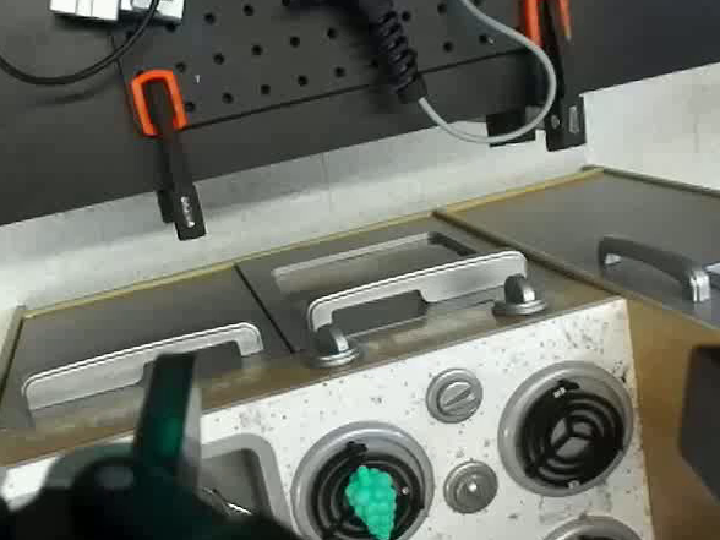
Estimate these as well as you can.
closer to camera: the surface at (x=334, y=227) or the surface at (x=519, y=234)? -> surface at (x=519, y=234)
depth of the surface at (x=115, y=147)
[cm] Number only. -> 73.9
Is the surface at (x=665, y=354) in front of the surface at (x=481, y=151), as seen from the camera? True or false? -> true
